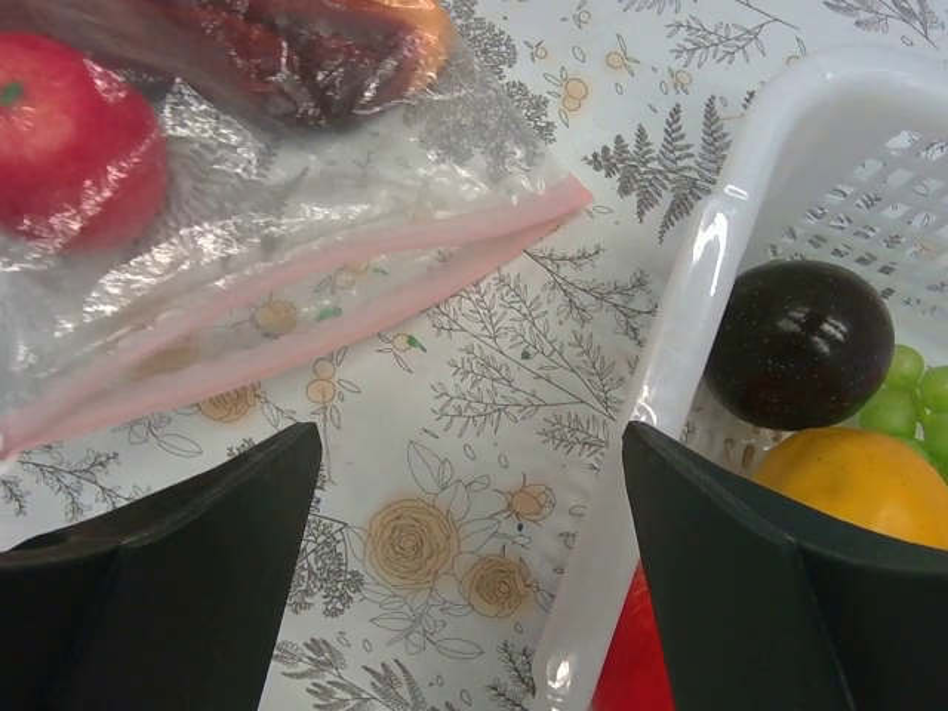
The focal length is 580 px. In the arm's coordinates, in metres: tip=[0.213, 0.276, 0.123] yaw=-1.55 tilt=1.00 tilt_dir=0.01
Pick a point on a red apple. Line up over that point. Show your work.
Red apple: at (83, 151)
Where the gripper would land: (470, 437)
Gap right in the image ≈ -0.141 m
Gap up in the image ≈ 0.103 m
Image right, in the arm's axes = (cos(yaw), sin(yaw)) = (cos(-1.55), sin(-1.55)) = (0.021, -1.000)
Image up, in the arm's axes = (-sin(yaw), cos(yaw)) = (1.000, 0.021)
Move = gap right · image right + gap up · image up = -0.141 · (0.021, -1.000) + 0.103 · (1.000, 0.021) = (0.100, 0.143) m
Target = tip + move = (0.213, 0.276) + (0.100, 0.143) = (0.313, 0.419) m
Distance to move = √(0.100² + 0.143²) = 0.174 m
Lined up before the move (within 0.02 m)? 0.174 ≥ 0.02, so no
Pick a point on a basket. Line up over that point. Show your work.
Basket: at (834, 177)
Where the gripper would land: (470, 437)
Gap right in the image ≈ 0.125 m
Gap up in the image ≈ 0.087 m
Image right, in the arm's axes = (cos(yaw), sin(yaw)) = (cos(-1.55), sin(-1.55)) = (0.021, -1.000)
Image up, in the arm's axes = (-sin(yaw), cos(yaw)) = (1.000, 0.021)
Move = gap right · image right + gap up · image up = 0.125 · (0.021, -1.000) + 0.087 · (1.000, 0.021) = (0.090, -0.123) m
Target = tip + move = (0.213, 0.276) + (0.090, -0.123) = (0.303, 0.153) m
Distance to move = √(0.090² + (-0.123)²) = 0.152 m
Lined up before the move (within 0.02 m)? 0.152 ≥ 0.02, so no
